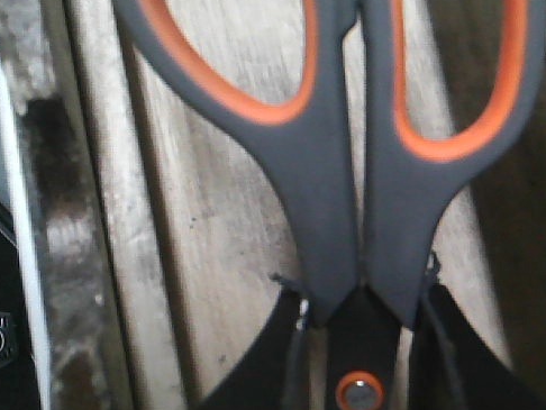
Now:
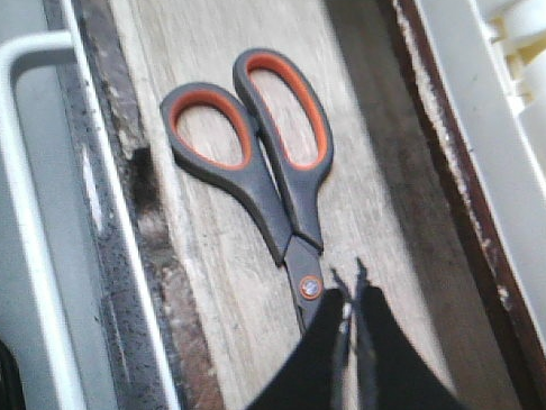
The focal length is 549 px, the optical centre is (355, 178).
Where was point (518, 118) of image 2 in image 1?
out of view
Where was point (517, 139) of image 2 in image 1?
out of view
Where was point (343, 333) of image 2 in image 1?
on the gripper
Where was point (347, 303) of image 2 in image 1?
on the gripper
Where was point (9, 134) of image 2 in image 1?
out of view
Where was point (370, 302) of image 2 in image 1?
on the gripper
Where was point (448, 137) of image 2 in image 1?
out of view
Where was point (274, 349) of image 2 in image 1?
hidden
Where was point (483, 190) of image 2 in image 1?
out of view
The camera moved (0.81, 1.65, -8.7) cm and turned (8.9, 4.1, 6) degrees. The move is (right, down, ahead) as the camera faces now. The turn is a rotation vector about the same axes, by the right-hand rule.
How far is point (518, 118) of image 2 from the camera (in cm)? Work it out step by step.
Same point in image 1: out of view, so can't triangulate
Depth ≈ 17.9 cm
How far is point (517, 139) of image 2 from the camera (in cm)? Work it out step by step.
Same point in image 1: out of view, so can't triangulate
Depth ≈ 18.0 cm
